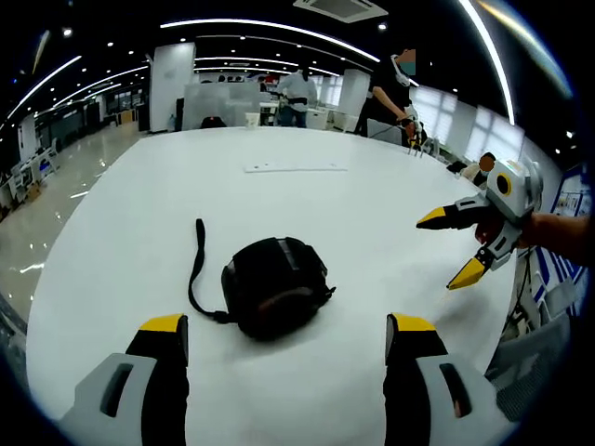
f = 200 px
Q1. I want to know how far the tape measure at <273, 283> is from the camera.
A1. Around 5.1 in

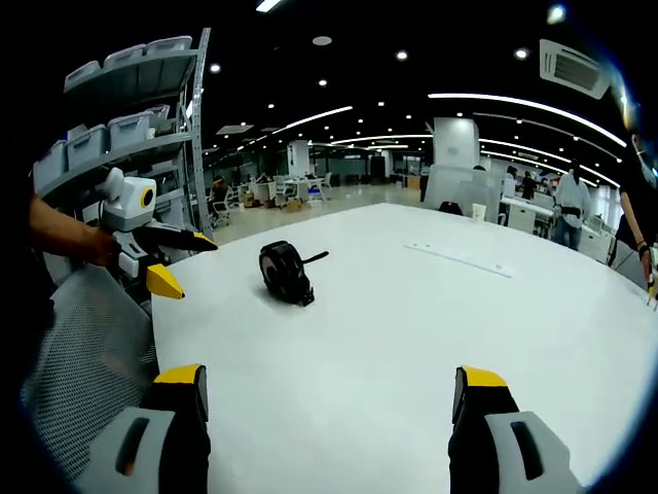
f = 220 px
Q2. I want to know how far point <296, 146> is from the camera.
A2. Around 203.8 in

